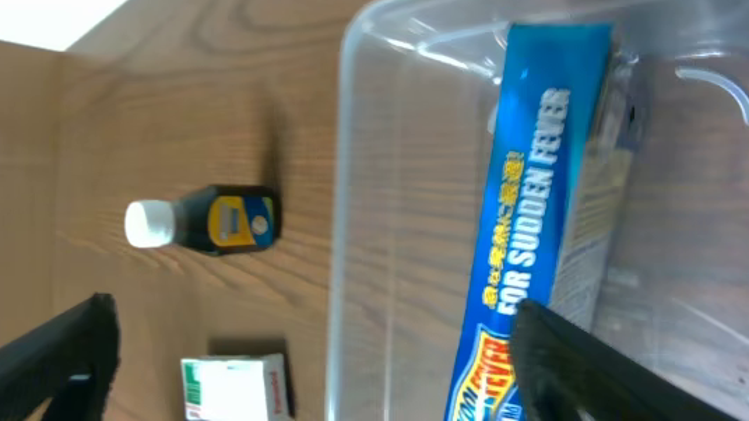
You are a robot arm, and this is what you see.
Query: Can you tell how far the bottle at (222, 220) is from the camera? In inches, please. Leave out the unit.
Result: 12.6
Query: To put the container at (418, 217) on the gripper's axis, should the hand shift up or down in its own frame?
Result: down
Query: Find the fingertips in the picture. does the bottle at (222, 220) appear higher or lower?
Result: higher
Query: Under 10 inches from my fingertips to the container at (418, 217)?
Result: yes
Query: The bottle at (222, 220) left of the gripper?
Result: yes
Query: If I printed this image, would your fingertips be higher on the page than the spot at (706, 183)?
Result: no
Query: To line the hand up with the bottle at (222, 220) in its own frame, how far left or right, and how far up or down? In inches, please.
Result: left: 2.6 and down: 3.8
